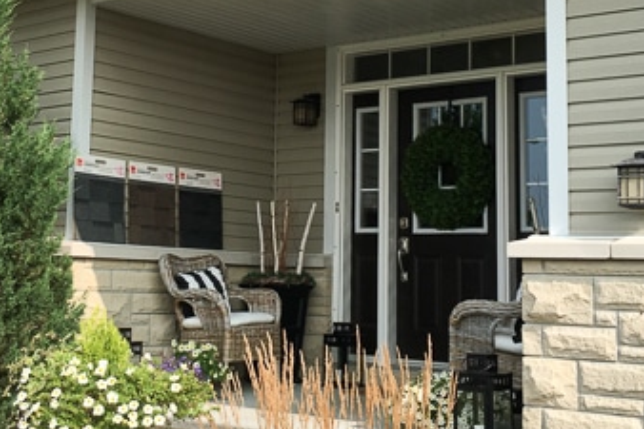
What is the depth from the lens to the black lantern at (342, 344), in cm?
695.5
